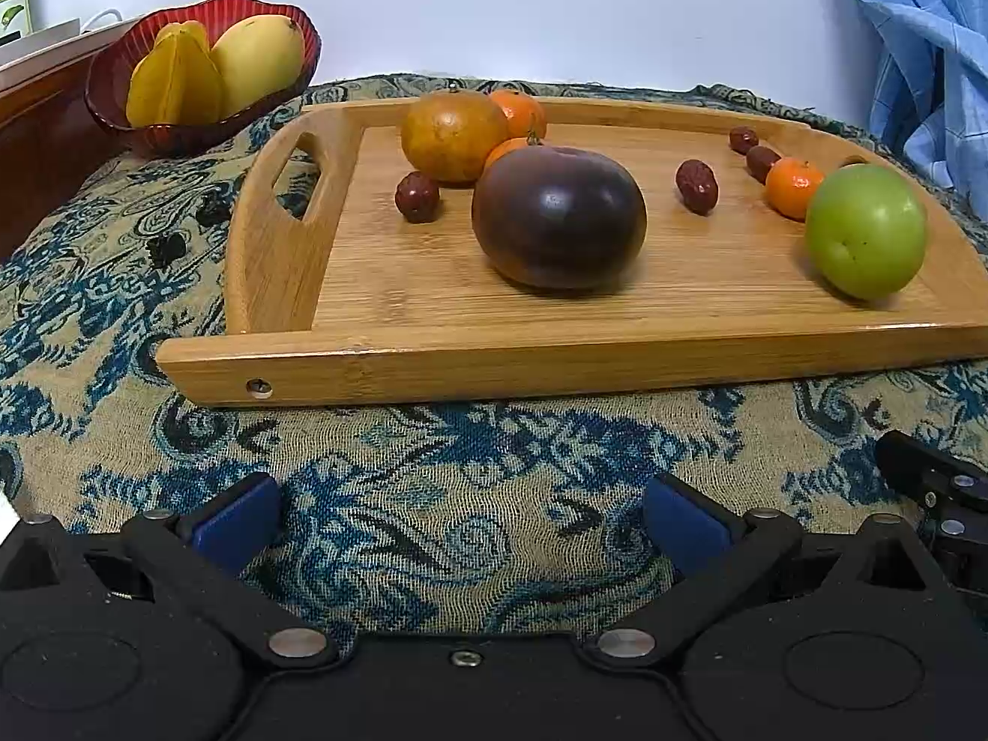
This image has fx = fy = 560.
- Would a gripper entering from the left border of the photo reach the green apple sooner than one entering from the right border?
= no
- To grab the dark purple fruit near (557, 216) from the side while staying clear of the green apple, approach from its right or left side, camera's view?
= left
